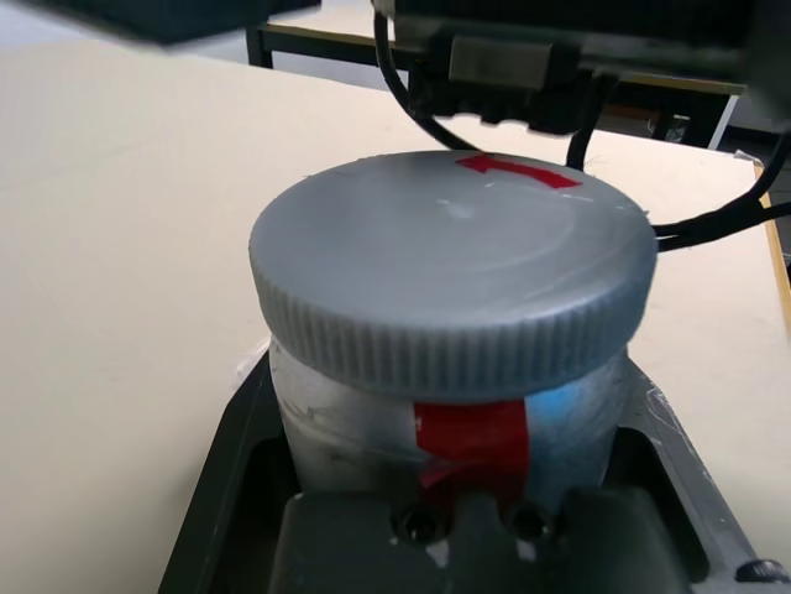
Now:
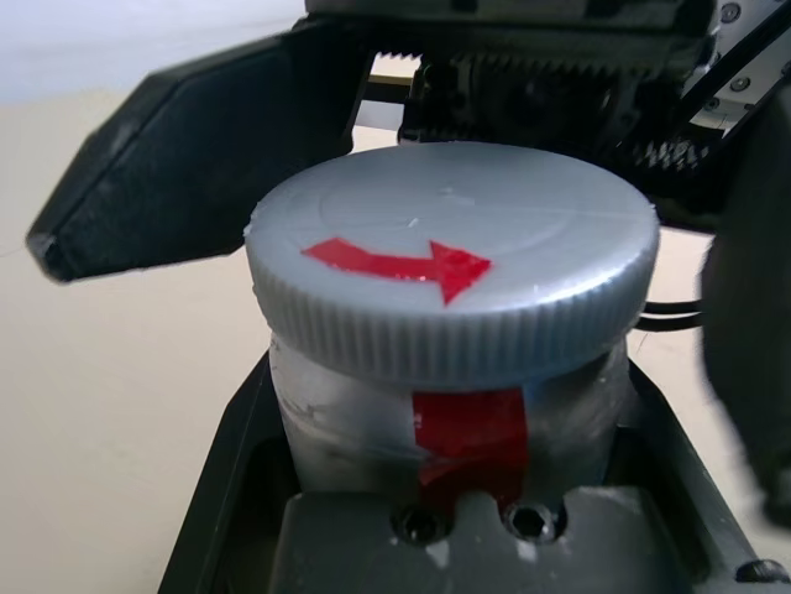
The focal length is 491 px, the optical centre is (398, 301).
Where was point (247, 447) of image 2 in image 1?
on the gripper
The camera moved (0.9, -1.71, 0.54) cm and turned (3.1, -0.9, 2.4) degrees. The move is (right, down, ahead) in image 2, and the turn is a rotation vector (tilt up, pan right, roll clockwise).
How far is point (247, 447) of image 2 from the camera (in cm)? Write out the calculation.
Match in image 1: it moves with the camera, so can't triangulate
Estimated depth ≈ 7.7 cm
